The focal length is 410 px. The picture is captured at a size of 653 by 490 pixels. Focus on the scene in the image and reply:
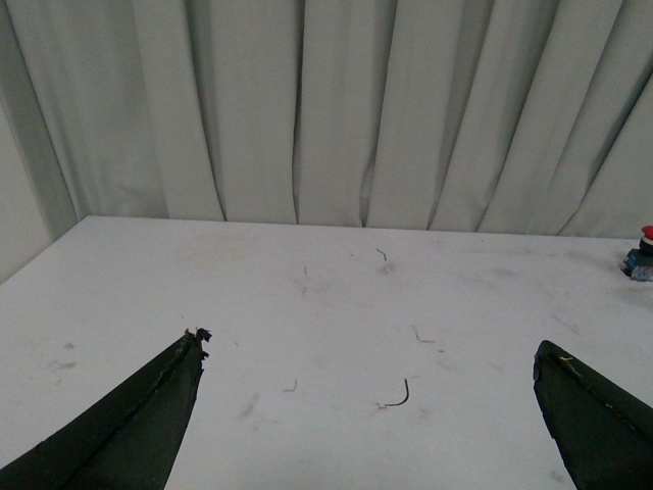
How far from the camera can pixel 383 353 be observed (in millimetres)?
450

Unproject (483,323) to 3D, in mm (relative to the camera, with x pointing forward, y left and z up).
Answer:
(502, -193, -89)

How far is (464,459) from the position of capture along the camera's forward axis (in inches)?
13.60

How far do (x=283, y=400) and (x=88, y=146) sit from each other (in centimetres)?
50.2

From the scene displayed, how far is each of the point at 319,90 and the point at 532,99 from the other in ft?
0.946

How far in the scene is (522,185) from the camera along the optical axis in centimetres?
62.8

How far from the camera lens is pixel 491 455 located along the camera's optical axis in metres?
0.350

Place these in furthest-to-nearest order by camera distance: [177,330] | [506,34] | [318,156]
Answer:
[318,156] → [506,34] → [177,330]

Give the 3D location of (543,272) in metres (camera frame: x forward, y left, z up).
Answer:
(0.604, -0.323, -0.032)

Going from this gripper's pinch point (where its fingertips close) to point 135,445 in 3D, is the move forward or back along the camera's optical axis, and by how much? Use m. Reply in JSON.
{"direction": "back", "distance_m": 0.030}

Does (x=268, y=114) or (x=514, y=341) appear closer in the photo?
(x=514, y=341)

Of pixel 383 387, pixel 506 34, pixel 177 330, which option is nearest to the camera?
pixel 383 387

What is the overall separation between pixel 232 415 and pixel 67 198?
50.1 centimetres

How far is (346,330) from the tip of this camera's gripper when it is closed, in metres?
0.386

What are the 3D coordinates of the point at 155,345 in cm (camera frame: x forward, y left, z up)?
(45.0, 19.0, -10.5)

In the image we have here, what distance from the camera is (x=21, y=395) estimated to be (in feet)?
1.267

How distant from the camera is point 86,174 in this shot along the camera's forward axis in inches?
25.95

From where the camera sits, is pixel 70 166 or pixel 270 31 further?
pixel 70 166

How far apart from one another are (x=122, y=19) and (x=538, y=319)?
2.147 feet

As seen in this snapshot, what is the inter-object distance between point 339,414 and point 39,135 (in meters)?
0.579

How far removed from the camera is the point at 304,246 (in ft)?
2.107

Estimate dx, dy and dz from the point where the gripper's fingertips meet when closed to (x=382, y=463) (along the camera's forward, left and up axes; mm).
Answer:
(238, -38, -158)

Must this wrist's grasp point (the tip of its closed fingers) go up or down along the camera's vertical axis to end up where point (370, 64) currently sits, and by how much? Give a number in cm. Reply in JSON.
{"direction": "up", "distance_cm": 26.6}

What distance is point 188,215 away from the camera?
699 millimetres

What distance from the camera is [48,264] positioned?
0.578 metres

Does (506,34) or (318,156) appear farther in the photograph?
(318,156)

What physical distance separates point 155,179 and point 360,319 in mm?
417
